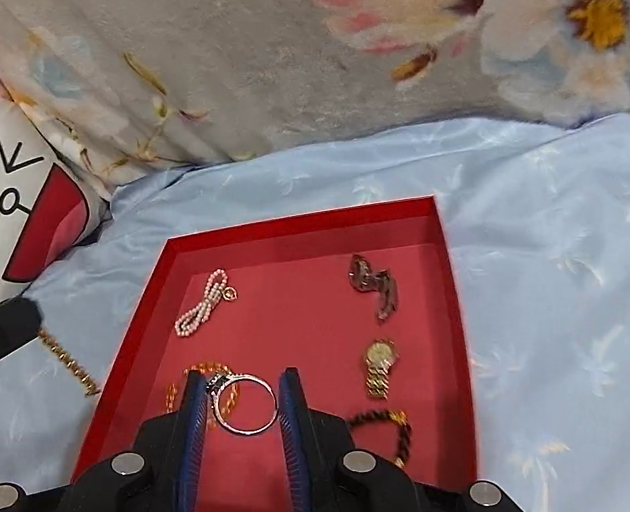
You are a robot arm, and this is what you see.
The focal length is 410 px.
The gold watch at (378, 365) is at a depth of 0.27 m.
Seen from the camera, the spot at pixel (312, 123) lies further off than the spot at pixel (190, 35) by about 0.08 m.
The spot at pixel (182, 439) and the red tray at (135, 348) differ in depth, and the closer of them is the spot at pixel (182, 439).
